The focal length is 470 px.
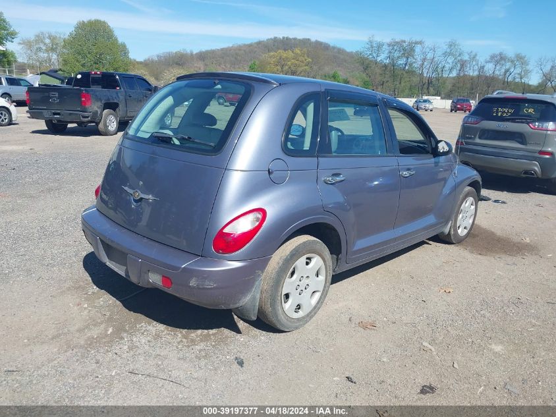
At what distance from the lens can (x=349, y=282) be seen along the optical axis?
4.73 metres

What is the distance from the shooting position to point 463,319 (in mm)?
4097

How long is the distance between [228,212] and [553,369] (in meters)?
2.60

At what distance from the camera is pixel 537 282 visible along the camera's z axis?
4.97 meters

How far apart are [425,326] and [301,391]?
4.69ft

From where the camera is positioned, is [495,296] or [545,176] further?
[545,176]

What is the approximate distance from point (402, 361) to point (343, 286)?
128 centimetres

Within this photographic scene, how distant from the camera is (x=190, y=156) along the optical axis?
3.35 m

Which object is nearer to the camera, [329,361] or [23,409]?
[23,409]

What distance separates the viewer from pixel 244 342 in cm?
355

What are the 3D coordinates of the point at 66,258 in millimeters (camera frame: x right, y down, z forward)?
(-2193, 518, 4904)

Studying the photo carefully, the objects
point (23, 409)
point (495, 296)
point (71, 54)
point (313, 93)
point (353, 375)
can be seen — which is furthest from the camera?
point (71, 54)

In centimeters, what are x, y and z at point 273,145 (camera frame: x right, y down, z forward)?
(-4, -45, 338)

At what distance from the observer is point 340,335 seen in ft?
12.2

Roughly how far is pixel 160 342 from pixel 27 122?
59.0 feet

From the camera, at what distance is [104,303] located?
13.1ft

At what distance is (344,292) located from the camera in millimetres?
4500

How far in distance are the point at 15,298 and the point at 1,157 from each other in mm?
7828

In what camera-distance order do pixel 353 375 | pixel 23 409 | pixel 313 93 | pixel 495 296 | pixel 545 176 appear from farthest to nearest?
1. pixel 545 176
2. pixel 495 296
3. pixel 313 93
4. pixel 353 375
5. pixel 23 409

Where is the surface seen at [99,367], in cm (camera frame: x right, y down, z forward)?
(-119, 105, 315)

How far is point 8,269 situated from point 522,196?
8514 millimetres

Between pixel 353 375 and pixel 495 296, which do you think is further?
pixel 495 296

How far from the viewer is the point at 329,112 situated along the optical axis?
3902 millimetres
